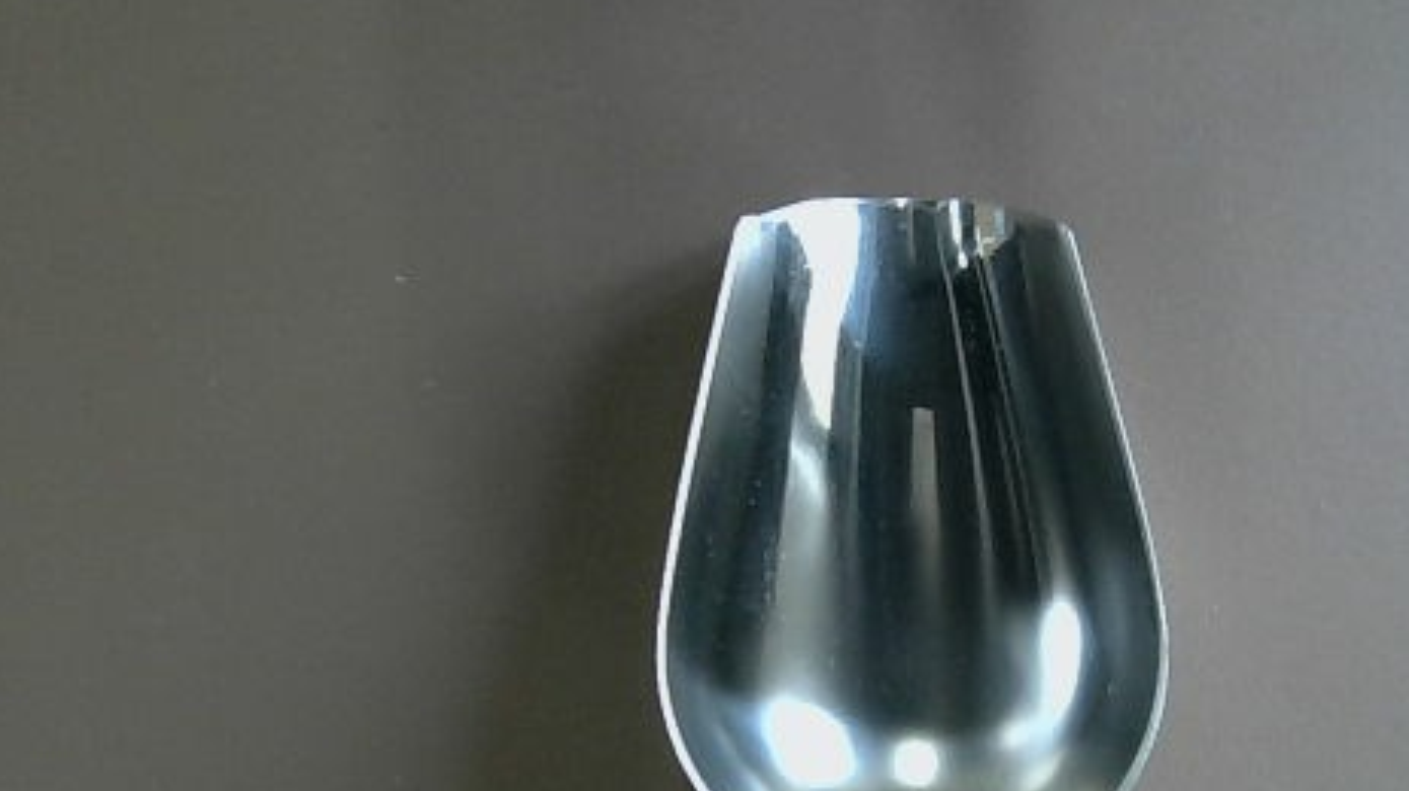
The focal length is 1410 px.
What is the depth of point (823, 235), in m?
0.297
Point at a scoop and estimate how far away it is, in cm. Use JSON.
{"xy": [911, 625], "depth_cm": 29.0}
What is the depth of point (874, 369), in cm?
29.8
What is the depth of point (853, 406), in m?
0.296
